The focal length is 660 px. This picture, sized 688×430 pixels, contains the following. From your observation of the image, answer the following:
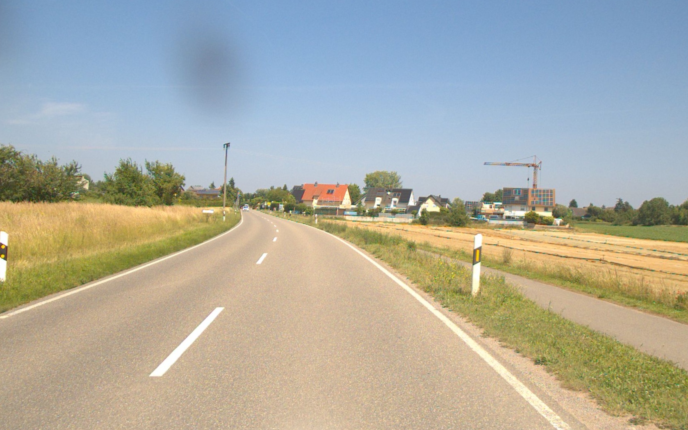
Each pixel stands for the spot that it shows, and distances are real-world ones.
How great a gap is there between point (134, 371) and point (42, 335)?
2.39 meters

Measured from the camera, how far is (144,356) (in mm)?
6863

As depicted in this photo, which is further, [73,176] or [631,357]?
[73,176]

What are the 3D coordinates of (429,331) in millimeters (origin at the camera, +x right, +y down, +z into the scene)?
(1062, 1393, 8320)

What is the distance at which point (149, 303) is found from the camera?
1060cm

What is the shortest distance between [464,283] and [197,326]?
18.9ft

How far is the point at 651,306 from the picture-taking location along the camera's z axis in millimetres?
13976

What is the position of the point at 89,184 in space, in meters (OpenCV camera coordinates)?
(-21.29, -2.46, 54.87)

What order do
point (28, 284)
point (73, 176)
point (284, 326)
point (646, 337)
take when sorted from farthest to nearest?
point (73, 176)
point (28, 284)
point (646, 337)
point (284, 326)

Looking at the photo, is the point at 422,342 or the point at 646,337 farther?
the point at 646,337

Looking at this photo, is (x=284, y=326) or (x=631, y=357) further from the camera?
(x=284, y=326)

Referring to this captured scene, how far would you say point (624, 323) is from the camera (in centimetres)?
1128

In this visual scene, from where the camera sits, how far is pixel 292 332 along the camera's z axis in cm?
812

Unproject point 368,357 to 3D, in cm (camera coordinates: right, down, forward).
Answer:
(25, 140, 684)

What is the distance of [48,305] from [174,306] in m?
2.01

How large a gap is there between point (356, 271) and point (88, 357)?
9.80 m

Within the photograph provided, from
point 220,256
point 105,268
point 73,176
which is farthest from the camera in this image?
point 73,176

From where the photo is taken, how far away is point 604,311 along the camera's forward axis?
12.8 meters

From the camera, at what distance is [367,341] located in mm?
7732

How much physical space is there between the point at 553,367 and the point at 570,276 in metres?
15.1

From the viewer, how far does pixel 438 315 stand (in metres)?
9.56

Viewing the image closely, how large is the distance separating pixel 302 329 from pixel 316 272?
7473 millimetres

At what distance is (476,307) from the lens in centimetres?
994
